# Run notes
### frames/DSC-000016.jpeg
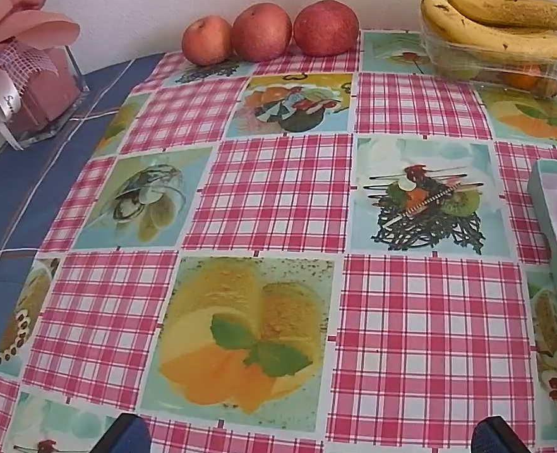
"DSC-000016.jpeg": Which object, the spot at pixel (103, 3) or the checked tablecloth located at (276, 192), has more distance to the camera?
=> The spot at pixel (103, 3).
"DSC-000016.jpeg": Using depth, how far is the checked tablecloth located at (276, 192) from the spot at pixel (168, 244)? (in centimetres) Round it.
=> Approx. 10 cm.
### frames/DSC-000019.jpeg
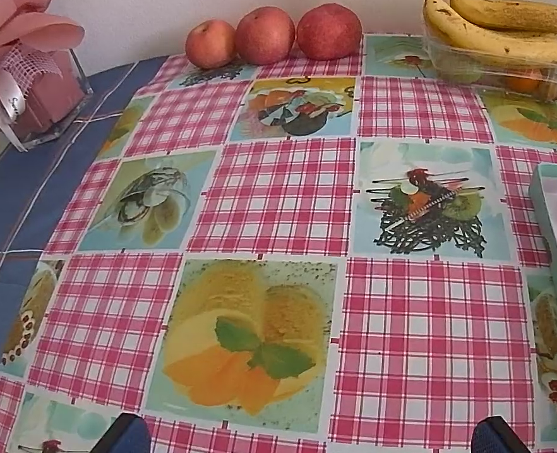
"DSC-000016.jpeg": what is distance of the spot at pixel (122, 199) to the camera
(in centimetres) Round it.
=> Approx. 35 cm.
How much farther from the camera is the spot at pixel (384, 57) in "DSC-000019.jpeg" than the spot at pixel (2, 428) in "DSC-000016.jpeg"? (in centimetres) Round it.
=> 22 cm.
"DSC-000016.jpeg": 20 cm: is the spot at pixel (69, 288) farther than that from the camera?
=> Yes.
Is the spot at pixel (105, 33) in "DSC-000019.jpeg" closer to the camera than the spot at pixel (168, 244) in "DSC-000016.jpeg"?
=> No.
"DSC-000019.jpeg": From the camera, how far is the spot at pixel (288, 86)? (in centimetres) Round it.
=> Approx. 42 cm.
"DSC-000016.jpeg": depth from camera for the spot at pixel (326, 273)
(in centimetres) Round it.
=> Approx. 26 cm.
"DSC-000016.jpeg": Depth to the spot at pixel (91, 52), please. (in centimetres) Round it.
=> Approx. 59 cm.
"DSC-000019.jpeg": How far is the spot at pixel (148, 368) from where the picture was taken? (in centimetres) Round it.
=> Approx. 24 cm.
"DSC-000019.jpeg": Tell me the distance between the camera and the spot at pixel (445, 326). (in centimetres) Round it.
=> Approx. 22 cm.
